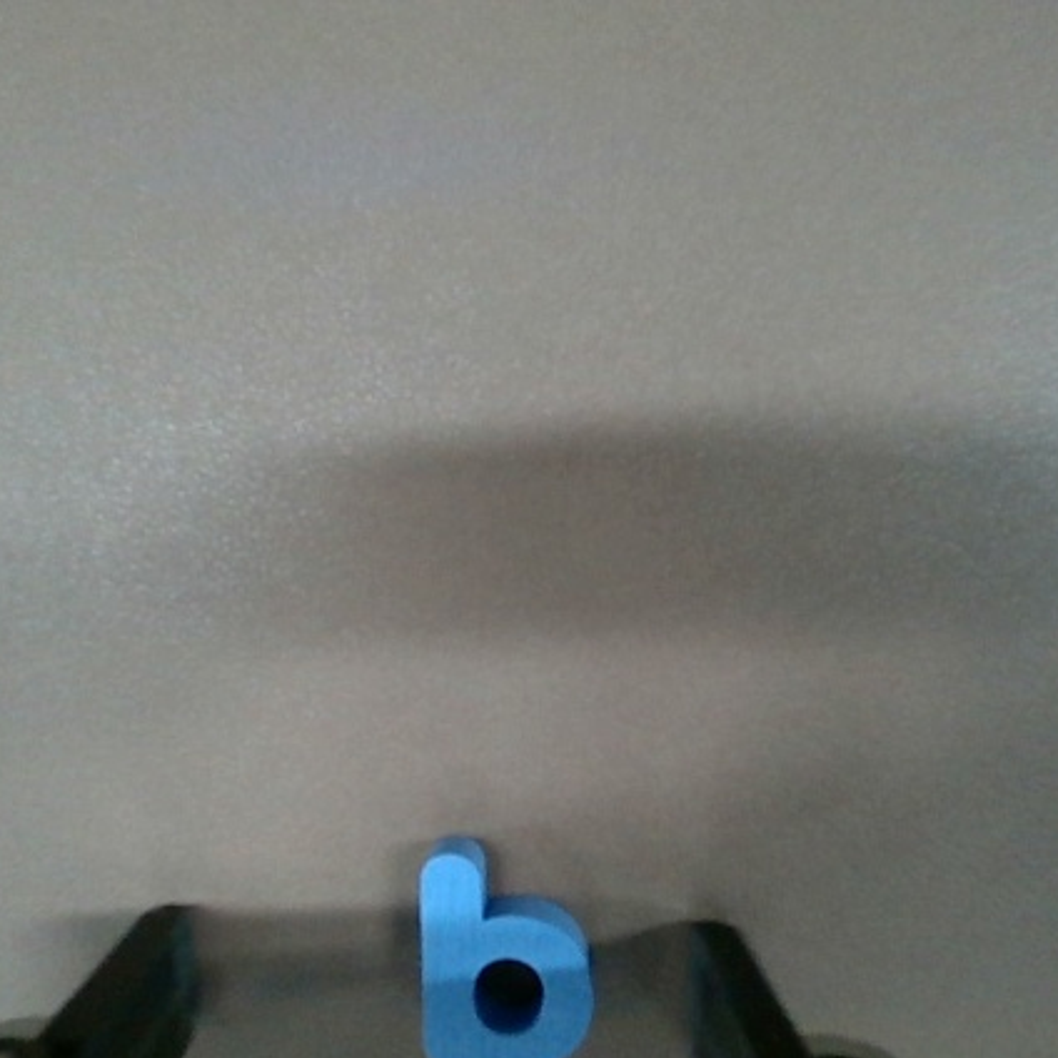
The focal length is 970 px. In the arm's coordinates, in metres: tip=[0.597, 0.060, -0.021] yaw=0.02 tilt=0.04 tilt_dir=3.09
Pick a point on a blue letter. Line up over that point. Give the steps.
Blue letter: at (505, 961)
Where the gripper would land: (438, 975)
Error right in the image ≈ 0.012 m
Error up in the image ≈ 0.009 m
Image right, in the arm's axes = (cos(yaw), sin(yaw)) = (cos(0.02), sin(0.02)) = (1.000, 0.020)
Image up, in the arm's axes = (-sin(yaw), cos(yaw)) = (-0.020, 1.000)
Move = error right × image right + error up × image up = 0.012 × (1.000, 0.020) + 0.009 × (-0.020, 1.000) = (0.012, 0.009) m
Goal = tip + move = (0.597, 0.060) + (0.012, 0.009) = (0.609, 0.069) m
Length of the move = √(0.012² + 0.009²) = 0.015 m
Lined up to begin with (within 0.02 m)? 0.015 < 0.02, so yes
